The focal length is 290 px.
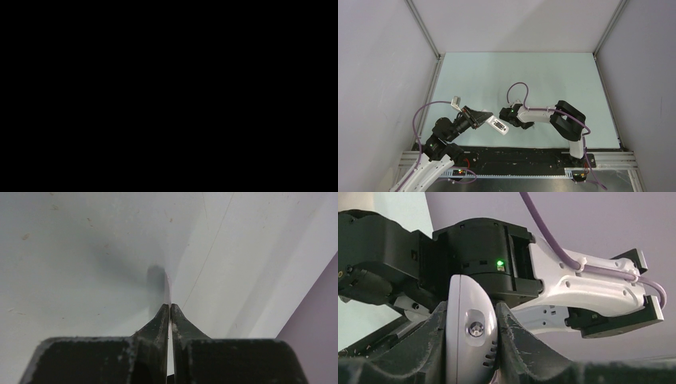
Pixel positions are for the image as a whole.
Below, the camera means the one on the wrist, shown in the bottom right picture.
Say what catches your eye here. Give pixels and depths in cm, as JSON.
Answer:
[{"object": "remote control", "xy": [470, 348], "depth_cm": 10.4}]

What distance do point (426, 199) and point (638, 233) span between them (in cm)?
60.0

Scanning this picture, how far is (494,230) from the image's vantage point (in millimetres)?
237

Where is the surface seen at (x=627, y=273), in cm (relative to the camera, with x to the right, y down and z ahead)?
(13.5, -1.7, 34.3)

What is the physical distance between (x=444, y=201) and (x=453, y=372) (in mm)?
808

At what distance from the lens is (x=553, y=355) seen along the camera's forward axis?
0.086m

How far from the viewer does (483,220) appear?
23.8cm

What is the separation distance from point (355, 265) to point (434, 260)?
0.239ft

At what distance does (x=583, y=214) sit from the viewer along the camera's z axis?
0.800 metres

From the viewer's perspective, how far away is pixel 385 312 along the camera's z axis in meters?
0.518

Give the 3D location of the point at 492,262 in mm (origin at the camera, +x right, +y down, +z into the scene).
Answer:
(-12, -20, 225)

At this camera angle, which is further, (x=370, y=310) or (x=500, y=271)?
(x=370, y=310)

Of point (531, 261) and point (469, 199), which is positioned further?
point (469, 199)

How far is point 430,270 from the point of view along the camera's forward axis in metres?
0.230

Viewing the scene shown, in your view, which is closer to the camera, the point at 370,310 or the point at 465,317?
the point at 465,317

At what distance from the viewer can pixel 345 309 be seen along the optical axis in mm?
415

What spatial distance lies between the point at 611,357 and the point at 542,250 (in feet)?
2.282

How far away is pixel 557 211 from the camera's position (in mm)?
807
